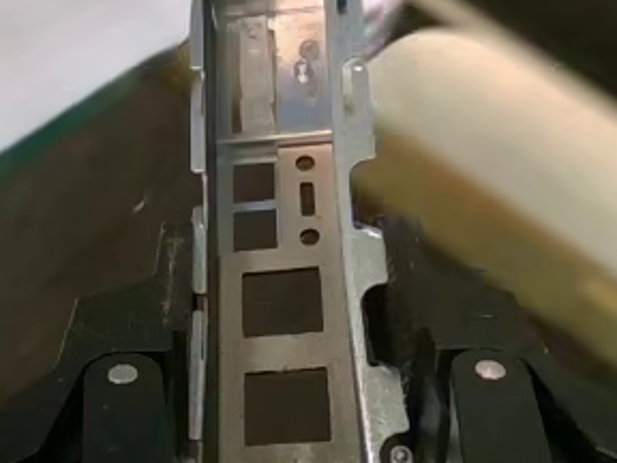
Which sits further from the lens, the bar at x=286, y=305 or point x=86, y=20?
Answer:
The farther one is point x=86, y=20.
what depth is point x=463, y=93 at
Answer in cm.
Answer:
The depth is 54.7 cm.
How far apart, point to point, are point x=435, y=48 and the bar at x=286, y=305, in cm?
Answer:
43.1 cm or so.
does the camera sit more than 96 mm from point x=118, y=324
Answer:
Yes.
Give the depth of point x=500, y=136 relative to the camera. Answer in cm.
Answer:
I'd estimate 53.2 cm.
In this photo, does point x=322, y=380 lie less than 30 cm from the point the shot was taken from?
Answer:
Yes.
